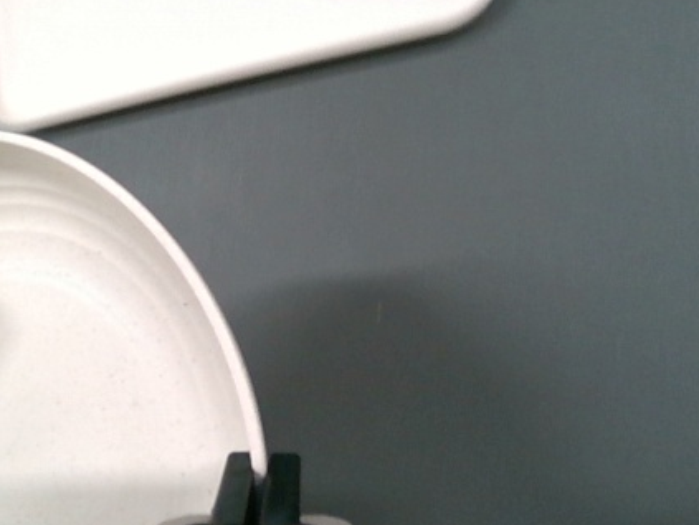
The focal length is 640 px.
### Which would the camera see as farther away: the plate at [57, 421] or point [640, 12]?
point [640, 12]

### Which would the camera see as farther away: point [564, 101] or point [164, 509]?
point [564, 101]

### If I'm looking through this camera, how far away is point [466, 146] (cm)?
about 31.0 cm

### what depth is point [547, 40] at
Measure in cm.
about 30.5 cm

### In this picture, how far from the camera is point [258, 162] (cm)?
about 32.9 cm

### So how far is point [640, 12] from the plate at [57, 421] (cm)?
about 29.4 cm

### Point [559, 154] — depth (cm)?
about 30.2 cm

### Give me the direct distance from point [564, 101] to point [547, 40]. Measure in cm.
about 3.0 cm

